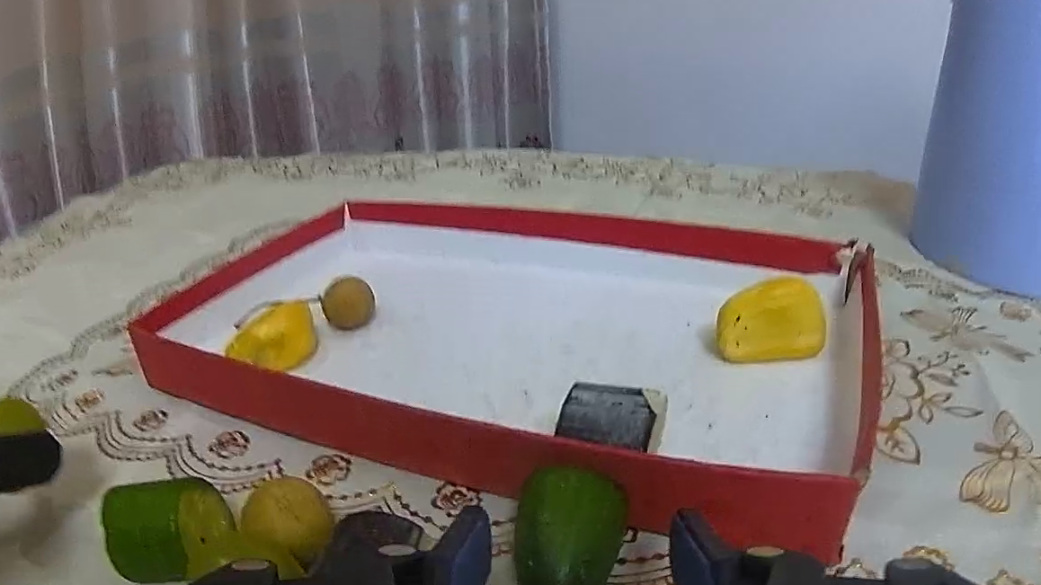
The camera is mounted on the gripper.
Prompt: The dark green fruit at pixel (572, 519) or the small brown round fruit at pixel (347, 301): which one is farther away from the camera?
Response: The small brown round fruit

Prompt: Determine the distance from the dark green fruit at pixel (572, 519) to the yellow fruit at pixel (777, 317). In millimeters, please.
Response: 145 mm

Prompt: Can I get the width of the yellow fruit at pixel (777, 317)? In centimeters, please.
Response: 3.5 cm

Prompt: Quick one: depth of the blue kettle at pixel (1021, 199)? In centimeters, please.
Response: 35.0 cm

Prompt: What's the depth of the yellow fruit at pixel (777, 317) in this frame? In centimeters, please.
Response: 27.7 cm

